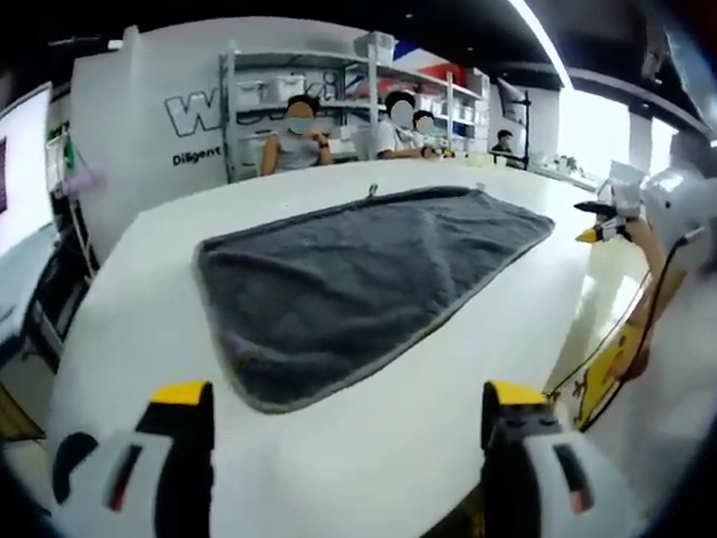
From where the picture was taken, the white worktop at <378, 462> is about 12cm away.
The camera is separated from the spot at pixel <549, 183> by 113cm.
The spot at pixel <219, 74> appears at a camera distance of 201cm.
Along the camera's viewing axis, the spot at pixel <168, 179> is 221cm out.
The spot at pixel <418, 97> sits 340cm from the camera.
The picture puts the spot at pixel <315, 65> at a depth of 252cm.
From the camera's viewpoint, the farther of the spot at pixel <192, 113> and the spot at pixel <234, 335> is the spot at pixel <192, 113>.
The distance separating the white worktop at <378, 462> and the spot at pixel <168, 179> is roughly 326cm.
